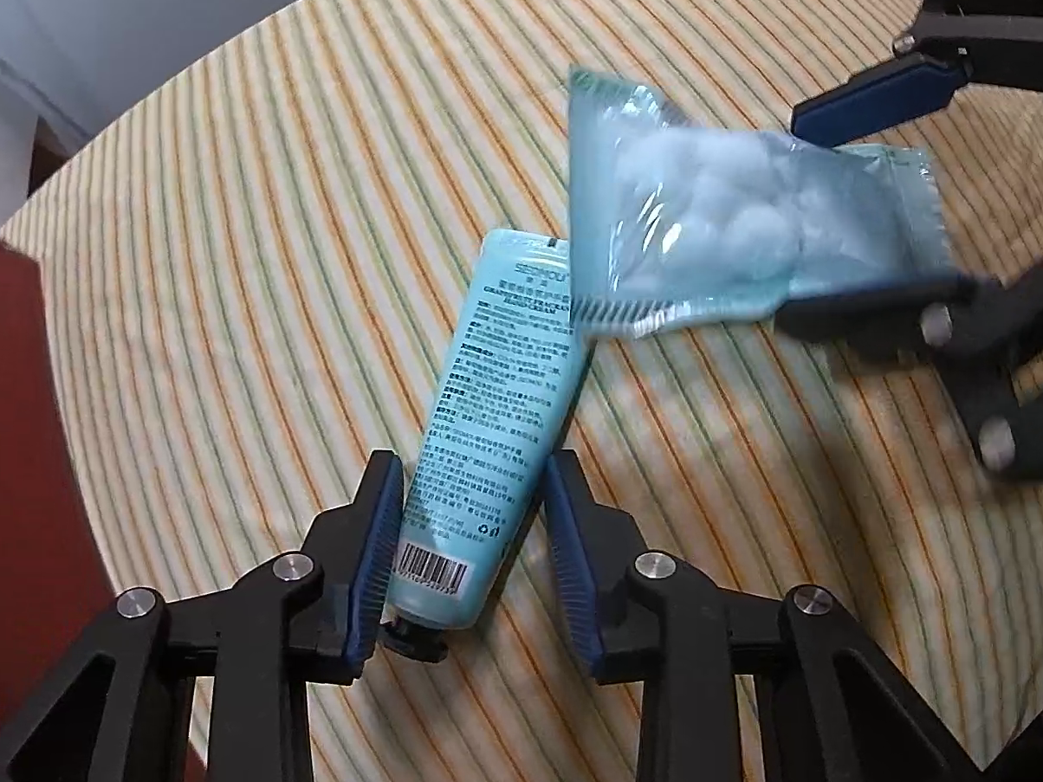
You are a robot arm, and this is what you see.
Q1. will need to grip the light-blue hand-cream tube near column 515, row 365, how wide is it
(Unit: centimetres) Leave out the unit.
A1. 2.6

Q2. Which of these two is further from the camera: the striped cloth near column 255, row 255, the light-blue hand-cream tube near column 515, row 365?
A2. striped cloth

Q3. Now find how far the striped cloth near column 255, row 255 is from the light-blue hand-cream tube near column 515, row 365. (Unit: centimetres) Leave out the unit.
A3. 9.3

